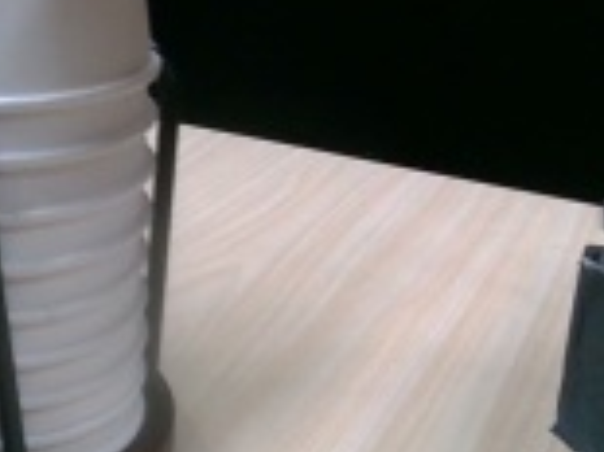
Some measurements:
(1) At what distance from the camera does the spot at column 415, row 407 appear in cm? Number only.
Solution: 31.2
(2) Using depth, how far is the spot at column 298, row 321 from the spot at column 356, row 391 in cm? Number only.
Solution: 5.4
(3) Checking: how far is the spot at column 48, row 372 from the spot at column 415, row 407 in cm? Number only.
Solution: 14.5
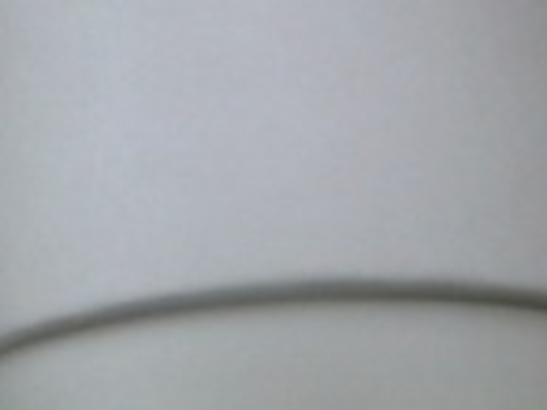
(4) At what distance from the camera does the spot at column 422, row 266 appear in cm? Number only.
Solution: 5.1
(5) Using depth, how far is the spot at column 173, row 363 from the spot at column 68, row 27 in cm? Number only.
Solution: 2.5
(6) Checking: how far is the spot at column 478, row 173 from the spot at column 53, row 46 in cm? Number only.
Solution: 3.0
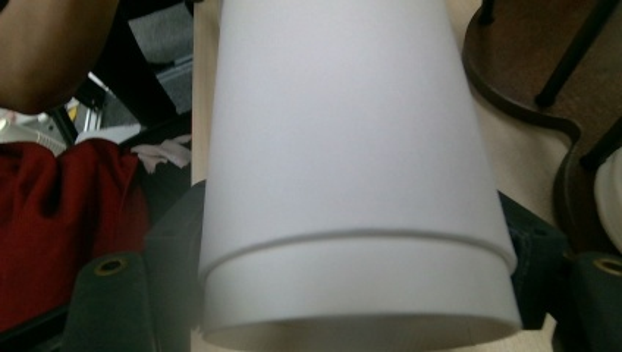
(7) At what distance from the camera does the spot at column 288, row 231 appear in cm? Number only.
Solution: 4.6
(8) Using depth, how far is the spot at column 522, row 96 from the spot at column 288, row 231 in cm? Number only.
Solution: 16.9
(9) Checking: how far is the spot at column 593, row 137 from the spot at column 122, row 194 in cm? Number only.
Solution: 34.5
